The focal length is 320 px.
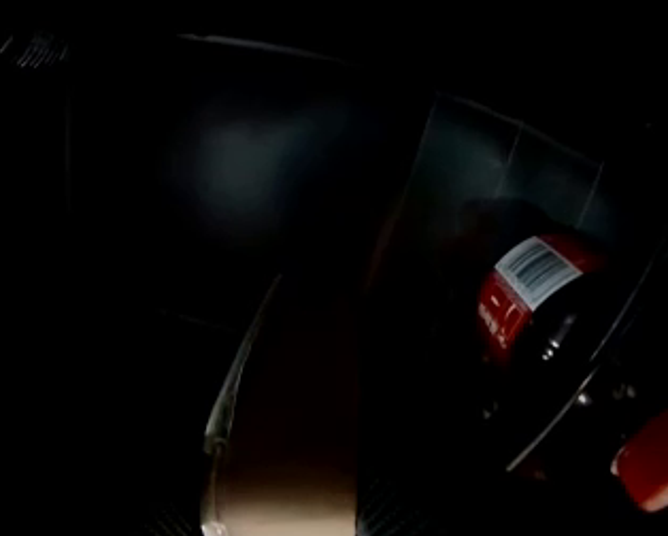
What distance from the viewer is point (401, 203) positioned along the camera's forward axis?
0.291m

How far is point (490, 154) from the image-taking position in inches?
10.27

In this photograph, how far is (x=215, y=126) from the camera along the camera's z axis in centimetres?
27.3

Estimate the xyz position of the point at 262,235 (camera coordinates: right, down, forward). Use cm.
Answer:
(-7.1, -3.4, 31.8)

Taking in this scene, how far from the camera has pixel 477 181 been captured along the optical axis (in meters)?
0.271

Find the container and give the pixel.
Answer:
(290, 458)

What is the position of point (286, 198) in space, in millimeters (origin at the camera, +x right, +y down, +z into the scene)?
(-44, -66, 302)

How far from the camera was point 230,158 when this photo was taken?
0.286 m

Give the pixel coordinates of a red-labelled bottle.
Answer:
(535, 283)

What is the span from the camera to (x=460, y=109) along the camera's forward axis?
9.81 inches

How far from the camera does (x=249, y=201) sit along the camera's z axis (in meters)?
0.303

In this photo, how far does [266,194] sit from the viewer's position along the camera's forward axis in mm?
300
